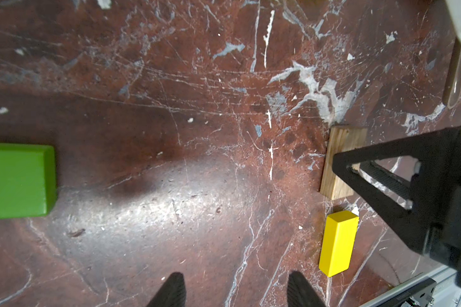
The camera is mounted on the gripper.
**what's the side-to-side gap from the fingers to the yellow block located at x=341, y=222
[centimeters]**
10.1 cm right, roughly.

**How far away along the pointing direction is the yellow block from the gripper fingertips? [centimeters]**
About 9.5 cm.

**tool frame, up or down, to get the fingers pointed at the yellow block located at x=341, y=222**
You'd move down.

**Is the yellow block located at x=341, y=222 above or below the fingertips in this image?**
In the image, the yellow block located at x=341, y=222 is above the fingertips.

